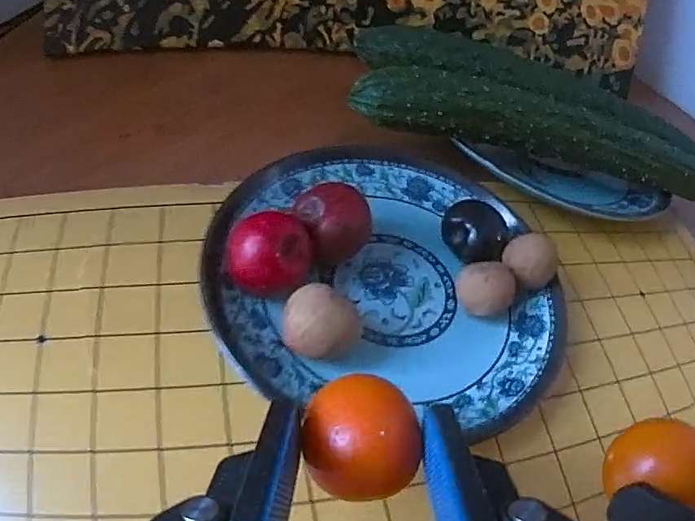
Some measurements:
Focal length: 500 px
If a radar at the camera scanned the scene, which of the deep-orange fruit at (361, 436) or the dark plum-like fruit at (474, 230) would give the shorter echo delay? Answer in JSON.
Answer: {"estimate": "the deep-orange fruit"}
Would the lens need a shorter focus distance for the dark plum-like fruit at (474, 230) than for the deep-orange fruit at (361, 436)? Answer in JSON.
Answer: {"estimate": "no"}
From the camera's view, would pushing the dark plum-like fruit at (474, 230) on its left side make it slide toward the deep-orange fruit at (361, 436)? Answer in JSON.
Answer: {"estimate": "no"}
